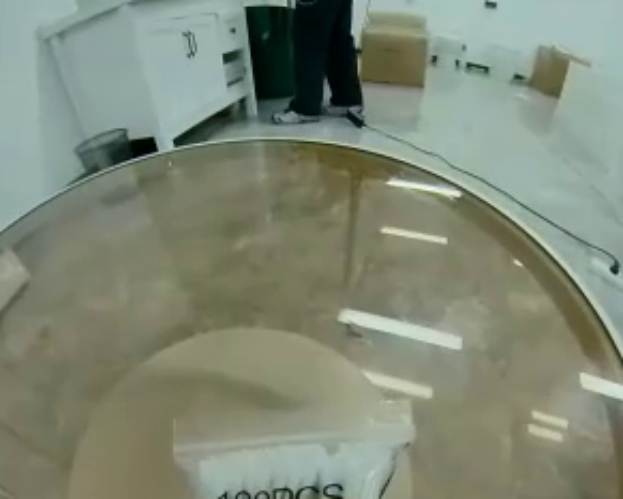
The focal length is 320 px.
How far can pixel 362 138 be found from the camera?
183.7 centimetres

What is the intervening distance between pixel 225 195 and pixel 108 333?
24.4 centimetres

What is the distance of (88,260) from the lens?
1.215ft

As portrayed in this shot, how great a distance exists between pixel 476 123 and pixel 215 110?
170.6cm

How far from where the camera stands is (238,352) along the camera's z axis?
1.475 feet

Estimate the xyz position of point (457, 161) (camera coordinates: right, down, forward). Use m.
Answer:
(0.701, -0.459, 1.627)

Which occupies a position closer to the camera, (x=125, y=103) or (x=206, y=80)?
(x=125, y=103)

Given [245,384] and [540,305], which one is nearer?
[540,305]

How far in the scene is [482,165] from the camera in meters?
1.613

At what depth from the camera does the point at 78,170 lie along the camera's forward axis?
4.862 feet

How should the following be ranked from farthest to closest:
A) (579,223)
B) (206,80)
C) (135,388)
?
(206,80) > (579,223) > (135,388)

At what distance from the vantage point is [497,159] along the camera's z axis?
5.634ft

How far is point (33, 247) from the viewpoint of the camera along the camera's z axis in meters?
0.326

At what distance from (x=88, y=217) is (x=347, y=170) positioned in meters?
0.306

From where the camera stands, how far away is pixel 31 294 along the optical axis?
32.3 cm

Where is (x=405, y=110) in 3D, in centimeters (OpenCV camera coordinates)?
(65.0, -100.5, 238.3)

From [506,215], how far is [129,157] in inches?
58.92

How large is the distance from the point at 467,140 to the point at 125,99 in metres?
1.763

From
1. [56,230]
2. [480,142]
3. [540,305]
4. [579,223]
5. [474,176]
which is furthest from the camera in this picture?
[480,142]

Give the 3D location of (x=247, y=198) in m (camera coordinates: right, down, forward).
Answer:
(-0.076, -0.064, 0.407)

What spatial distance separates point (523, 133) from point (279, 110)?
1679mm

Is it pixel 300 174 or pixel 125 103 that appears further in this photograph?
pixel 125 103

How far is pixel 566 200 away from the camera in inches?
55.60
